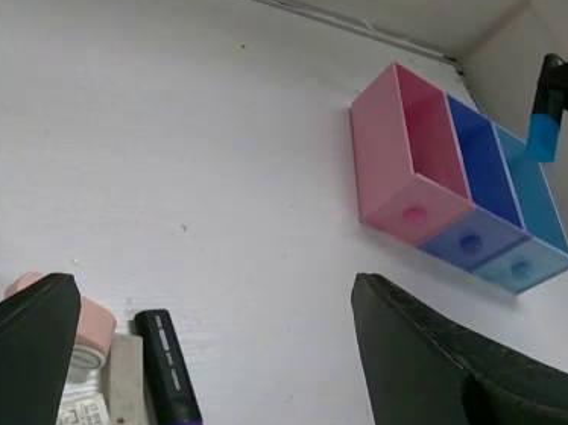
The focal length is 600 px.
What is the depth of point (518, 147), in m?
0.687
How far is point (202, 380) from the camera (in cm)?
37.0
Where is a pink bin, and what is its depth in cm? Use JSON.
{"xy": [412, 187], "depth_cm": 51.6}
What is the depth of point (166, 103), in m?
0.491
